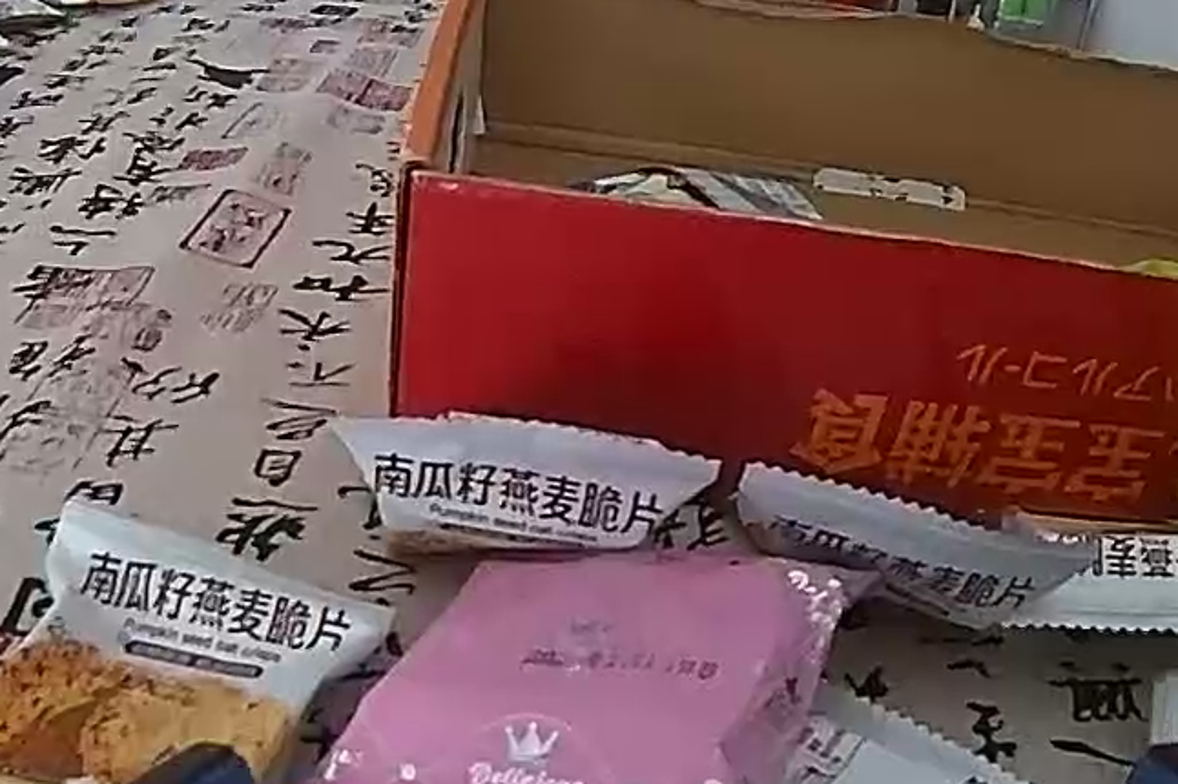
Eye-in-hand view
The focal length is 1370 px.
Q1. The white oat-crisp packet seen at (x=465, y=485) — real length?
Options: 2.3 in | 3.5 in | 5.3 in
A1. 2.3 in

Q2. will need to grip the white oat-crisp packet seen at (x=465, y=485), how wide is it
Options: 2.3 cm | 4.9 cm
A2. 2.3 cm

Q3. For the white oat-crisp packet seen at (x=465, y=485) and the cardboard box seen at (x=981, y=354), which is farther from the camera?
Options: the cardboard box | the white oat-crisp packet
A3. the cardboard box

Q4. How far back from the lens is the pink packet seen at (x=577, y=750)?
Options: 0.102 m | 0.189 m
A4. 0.189 m

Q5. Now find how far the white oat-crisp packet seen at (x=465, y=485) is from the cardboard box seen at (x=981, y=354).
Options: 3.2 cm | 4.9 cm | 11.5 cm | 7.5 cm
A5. 11.5 cm

